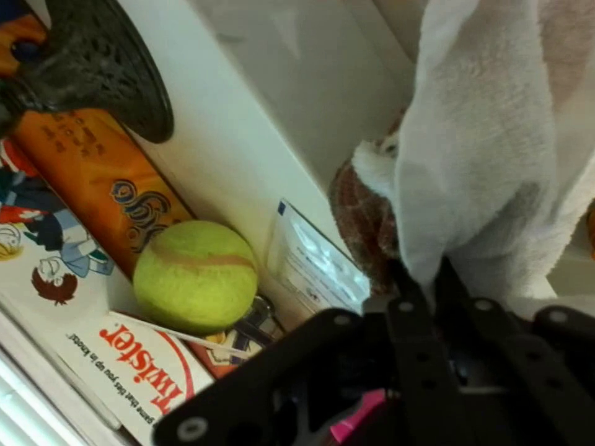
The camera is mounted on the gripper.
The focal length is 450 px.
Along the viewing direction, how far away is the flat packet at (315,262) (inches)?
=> 8.0 inches.
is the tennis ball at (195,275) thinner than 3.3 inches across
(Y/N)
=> Y.
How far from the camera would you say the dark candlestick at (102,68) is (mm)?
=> 205 millimeters.
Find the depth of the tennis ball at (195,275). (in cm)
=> 21.7 centimeters.
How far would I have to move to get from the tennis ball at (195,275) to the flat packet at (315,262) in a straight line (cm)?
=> 6.0 centimeters.
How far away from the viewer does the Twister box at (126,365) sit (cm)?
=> 24.6 centimeters.
